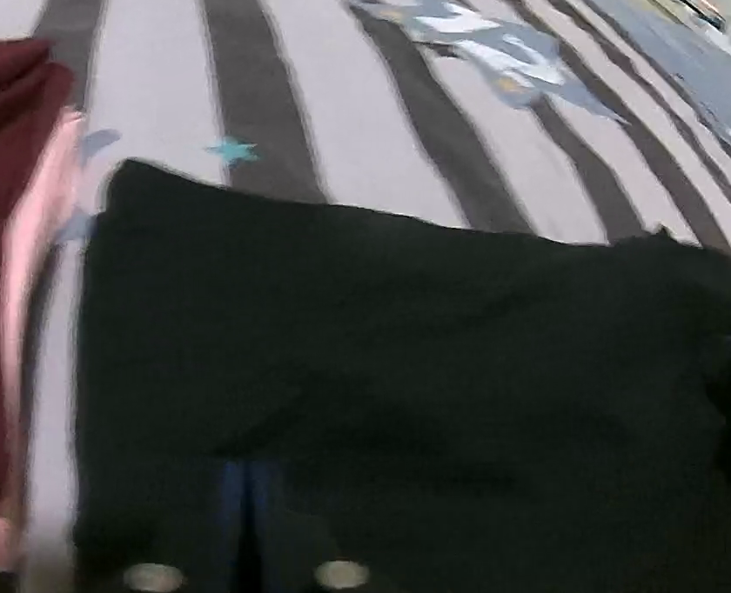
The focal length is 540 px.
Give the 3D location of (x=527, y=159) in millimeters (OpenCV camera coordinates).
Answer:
(98, -80, 302)

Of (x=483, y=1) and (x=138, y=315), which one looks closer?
(x=138, y=315)

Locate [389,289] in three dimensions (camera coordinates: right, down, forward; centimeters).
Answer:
(0.9, -0.2, 19.0)

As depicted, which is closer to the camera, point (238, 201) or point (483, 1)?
point (238, 201)

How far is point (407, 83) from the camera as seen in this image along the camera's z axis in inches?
12.25

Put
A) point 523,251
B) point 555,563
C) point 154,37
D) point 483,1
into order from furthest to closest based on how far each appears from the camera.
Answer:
point 483,1
point 154,37
point 523,251
point 555,563

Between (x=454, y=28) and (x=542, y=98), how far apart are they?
95mm

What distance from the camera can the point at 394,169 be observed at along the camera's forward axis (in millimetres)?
253

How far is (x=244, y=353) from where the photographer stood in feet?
0.525

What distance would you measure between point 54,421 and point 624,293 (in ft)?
0.760

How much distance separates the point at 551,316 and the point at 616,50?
50.3 cm

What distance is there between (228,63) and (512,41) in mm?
273

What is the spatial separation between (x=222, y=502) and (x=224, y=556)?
18 millimetres

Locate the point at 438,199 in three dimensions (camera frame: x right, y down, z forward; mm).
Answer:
(35, -45, 250)

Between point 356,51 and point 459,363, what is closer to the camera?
point 459,363

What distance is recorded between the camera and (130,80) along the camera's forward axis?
0.790 feet

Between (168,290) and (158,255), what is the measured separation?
0.050 feet

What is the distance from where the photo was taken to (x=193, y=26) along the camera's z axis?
0.290m

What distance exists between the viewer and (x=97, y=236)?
0.173 m

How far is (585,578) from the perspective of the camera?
0.151 metres

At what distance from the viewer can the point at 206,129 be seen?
23.2 centimetres

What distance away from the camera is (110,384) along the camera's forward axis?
0.474 feet

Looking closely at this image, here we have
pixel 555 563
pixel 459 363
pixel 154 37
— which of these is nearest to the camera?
pixel 555 563
